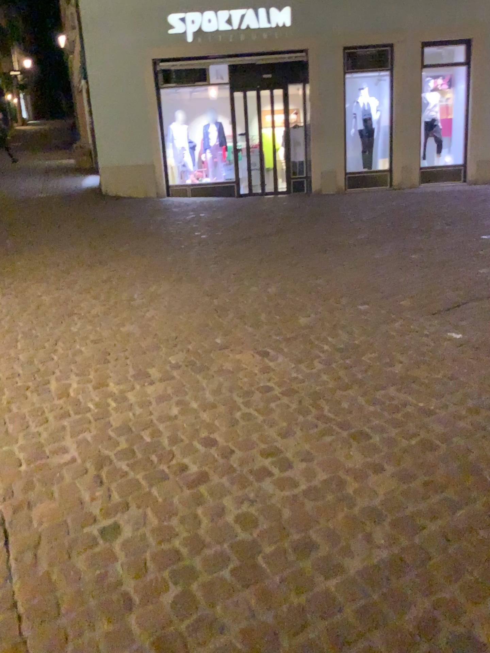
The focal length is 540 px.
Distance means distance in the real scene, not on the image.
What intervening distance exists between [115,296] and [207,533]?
9.34 ft

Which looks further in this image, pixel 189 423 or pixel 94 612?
pixel 189 423

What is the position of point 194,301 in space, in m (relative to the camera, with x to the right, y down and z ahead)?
(-0.40, -0.15, 4.28)

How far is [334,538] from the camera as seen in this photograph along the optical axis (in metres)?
1.85

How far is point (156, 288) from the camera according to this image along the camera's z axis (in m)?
4.59

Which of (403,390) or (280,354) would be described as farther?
(280,354)

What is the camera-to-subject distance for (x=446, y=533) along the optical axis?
1.87 metres

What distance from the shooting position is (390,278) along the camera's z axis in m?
4.82

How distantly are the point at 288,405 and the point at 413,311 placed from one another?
1.71 m

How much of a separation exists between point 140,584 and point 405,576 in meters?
0.83

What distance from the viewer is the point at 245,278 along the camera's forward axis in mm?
4871

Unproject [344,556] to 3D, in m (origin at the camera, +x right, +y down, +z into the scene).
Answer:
(0.33, 0.78, 1.77)

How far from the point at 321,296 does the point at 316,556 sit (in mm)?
2813

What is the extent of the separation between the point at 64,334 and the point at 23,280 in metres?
1.44

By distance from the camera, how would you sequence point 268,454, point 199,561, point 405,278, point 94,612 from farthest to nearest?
1. point 405,278
2. point 268,454
3. point 199,561
4. point 94,612

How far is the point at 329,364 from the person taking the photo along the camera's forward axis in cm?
319

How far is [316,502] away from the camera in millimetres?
2025

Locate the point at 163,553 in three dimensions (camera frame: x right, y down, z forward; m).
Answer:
(-0.27, 0.78, 1.80)

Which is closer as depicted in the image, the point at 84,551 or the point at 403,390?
the point at 84,551

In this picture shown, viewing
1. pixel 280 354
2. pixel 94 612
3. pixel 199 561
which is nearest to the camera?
pixel 94 612

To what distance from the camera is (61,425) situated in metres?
2.57

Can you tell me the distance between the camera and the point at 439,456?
2.28 metres

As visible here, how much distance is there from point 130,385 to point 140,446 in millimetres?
617
